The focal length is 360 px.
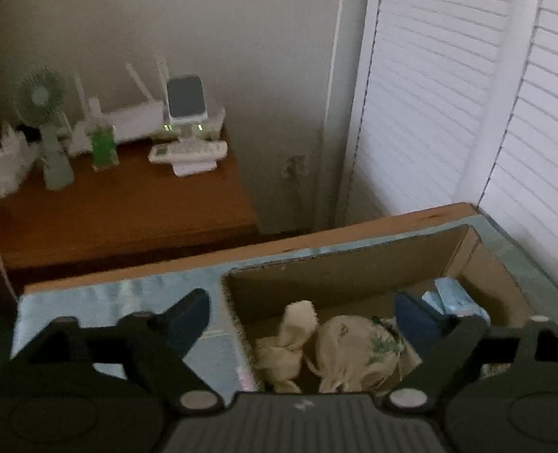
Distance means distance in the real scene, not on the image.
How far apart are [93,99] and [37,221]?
0.22m

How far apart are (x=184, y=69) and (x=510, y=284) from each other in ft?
2.35

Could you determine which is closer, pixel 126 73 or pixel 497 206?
pixel 497 206

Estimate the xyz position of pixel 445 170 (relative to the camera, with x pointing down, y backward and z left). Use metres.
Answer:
(-0.096, -0.561, -0.287)

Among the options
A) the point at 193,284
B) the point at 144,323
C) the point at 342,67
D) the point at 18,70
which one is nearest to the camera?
the point at 144,323

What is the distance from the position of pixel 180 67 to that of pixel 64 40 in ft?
0.89

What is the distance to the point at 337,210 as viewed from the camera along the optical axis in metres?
1.04

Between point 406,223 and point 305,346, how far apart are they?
0.23m

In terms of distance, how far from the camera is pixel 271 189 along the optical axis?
97.9 cm

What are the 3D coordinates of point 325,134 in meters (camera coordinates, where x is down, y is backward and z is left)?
(-0.240, -0.901, -0.120)

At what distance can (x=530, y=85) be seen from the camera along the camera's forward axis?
0.33 meters

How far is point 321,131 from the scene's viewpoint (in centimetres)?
90.7

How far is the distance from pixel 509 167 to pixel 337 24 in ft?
1.77

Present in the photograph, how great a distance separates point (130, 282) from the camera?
12.49 inches

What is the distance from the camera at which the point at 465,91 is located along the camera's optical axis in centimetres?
47.5

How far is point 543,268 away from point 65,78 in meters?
0.91

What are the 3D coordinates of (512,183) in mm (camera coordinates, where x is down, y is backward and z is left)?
(-53, -392, -305)

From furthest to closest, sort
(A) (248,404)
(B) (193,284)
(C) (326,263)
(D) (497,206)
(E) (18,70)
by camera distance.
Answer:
(E) (18,70) > (D) (497,206) > (B) (193,284) > (C) (326,263) > (A) (248,404)

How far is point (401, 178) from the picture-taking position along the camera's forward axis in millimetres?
704

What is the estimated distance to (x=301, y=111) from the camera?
2.794ft

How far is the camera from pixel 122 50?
0.63 metres

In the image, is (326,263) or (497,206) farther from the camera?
(497,206)

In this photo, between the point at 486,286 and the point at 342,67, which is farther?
the point at 342,67
